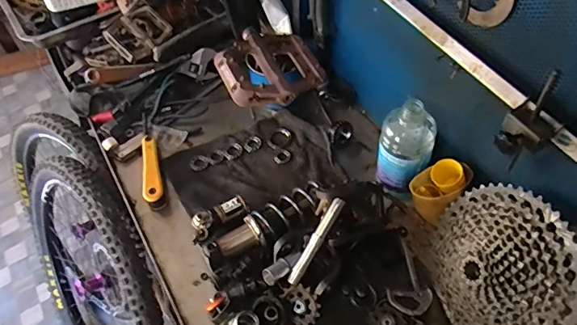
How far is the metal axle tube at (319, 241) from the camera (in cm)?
60.1
